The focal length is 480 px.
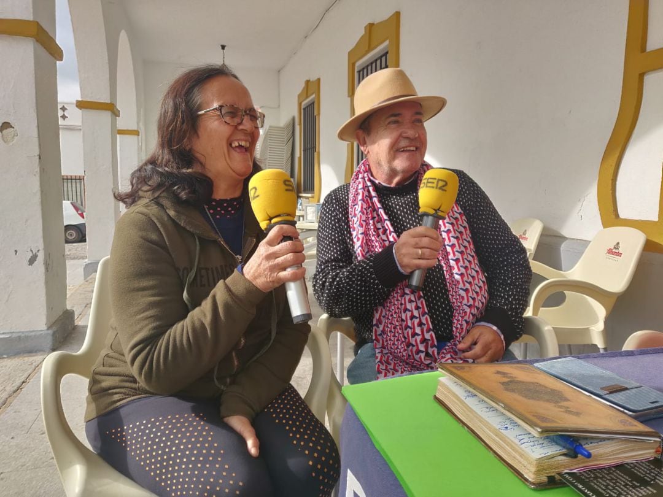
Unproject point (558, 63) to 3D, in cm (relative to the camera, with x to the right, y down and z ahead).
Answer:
(146, -119, 312)

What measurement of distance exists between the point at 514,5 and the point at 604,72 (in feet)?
3.35

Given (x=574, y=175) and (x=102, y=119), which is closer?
(x=574, y=175)

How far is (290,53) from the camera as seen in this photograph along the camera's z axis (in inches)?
420

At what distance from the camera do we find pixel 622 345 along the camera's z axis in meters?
2.64

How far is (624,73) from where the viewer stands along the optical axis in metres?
2.67

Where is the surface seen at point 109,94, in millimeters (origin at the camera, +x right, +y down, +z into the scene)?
(-2740, -1906, 5984)

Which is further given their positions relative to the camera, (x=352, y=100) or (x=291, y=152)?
(x=291, y=152)

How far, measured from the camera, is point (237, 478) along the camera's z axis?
1.06 m

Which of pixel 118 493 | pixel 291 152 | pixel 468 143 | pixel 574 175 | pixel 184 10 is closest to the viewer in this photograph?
pixel 118 493

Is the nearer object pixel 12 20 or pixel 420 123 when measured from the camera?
pixel 420 123

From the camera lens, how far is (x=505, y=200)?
12.3ft

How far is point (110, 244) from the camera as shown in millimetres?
6578

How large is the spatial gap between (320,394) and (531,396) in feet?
2.69

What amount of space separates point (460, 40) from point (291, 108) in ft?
24.7

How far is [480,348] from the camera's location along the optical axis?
61.1 inches

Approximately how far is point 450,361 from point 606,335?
1.55 meters

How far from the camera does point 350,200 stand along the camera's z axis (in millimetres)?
1812

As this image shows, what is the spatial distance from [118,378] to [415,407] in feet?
2.73

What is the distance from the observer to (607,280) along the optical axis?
254cm

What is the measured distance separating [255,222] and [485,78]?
3100 mm

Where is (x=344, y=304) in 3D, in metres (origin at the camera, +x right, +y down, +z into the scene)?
(0.04, 0.19, 1.63)

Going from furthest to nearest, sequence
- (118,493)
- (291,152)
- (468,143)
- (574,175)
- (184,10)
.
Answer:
(291,152), (184,10), (468,143), (574,175), (118,493)
